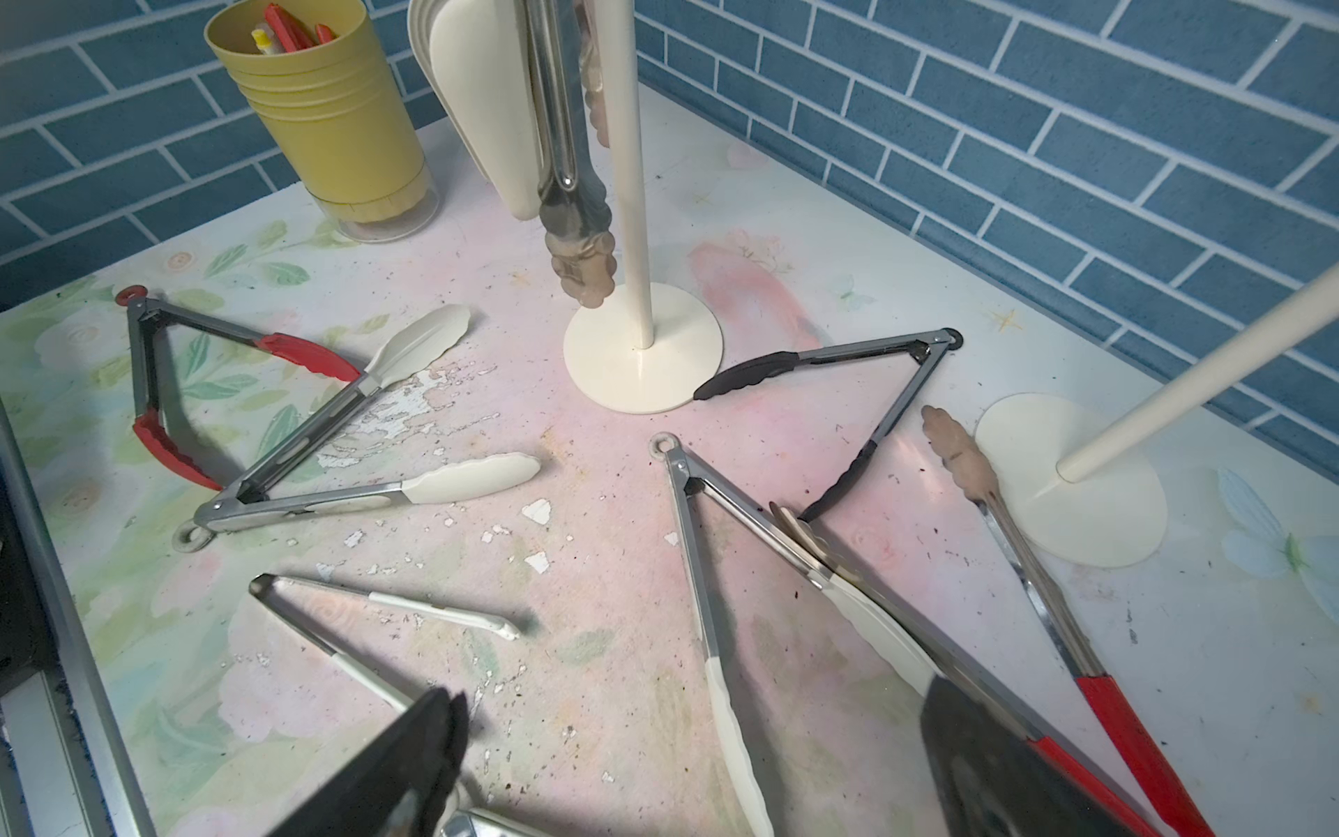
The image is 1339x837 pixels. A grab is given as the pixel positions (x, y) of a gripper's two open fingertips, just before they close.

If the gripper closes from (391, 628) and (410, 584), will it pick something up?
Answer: Yes

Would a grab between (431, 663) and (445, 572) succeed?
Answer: Yes

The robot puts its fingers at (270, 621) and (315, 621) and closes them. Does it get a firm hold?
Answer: No

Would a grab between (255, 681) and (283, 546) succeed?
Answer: No

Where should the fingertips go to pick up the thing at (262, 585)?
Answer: [[307, 665], [345, 624]]

